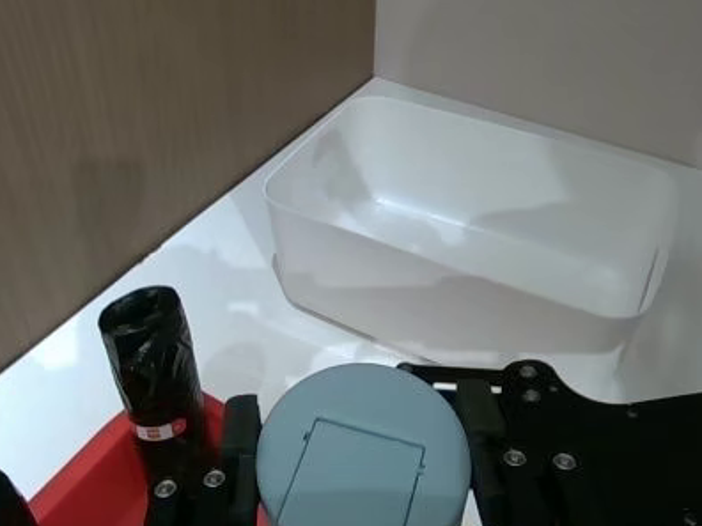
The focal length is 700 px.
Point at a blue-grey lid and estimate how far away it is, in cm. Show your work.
Position in the image: (360, 448)
Edge pixels: (257, 471), (466, 455)
Span in the image = sqrt((466 - 257)**2 + (471 - 455)**2) = 210 px
Real span ~ 5.1 cm
Depth = focal length * real span / span in the image = 700 * 5.1 / 210 = 17.0 cm
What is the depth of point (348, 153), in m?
0.69
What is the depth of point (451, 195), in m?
0.70
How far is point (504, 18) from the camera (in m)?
0.82
